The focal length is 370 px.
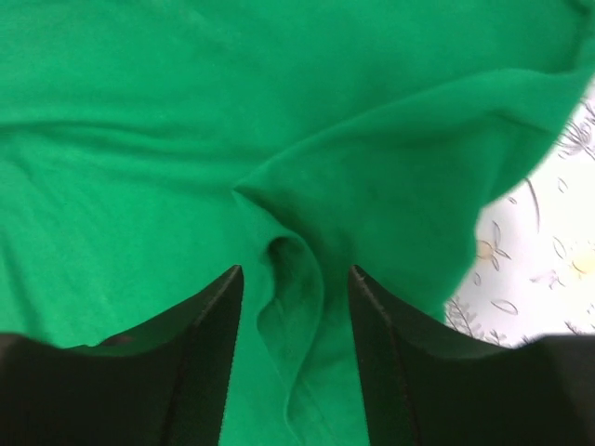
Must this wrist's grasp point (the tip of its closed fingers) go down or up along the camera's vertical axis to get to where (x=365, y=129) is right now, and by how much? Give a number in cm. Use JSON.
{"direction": "up", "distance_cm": 5.7}

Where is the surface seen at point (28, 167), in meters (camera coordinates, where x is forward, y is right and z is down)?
(0.239, -0.179, -0.039)

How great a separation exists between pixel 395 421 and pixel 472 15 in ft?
0.515

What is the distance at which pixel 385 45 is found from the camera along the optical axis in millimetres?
161

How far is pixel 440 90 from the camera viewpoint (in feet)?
0.415

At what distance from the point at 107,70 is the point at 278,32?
0.104 metres

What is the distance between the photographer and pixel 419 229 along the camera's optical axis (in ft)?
0.499

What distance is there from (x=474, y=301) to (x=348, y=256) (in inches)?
2.54

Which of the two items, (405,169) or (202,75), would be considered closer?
(405,169)

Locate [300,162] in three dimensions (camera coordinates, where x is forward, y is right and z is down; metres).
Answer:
(0.160, 0.001, -0.028)

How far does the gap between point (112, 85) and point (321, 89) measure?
0.400 feet

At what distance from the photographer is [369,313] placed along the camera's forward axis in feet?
0.348

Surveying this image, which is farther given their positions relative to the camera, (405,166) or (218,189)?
(218,189)

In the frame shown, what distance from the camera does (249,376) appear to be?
21.9 cm

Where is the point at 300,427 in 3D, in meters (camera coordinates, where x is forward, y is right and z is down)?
(0.215, 0.002, 0.119)

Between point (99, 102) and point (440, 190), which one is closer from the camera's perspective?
point (440, 190)

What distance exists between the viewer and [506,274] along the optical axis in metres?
0.167

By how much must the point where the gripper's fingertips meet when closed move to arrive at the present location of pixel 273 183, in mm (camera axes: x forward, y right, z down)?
(16, -9, -39)

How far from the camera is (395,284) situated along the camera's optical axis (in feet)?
0.527

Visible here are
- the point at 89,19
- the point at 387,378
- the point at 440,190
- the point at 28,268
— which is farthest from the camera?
the point at 28,268

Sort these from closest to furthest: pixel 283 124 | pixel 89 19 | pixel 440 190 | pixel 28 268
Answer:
pixel 440 190, pixel 283 124, pixel 89 19, pixel 28 268

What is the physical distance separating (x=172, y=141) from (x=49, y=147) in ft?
0.292

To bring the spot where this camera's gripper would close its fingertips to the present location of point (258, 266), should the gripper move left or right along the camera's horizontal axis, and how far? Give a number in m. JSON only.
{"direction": "left", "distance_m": 0.020}

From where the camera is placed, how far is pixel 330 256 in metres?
0.178

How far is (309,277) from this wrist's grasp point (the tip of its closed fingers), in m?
0.035

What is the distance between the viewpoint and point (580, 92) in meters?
0.117

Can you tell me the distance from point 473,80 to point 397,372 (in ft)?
0.329
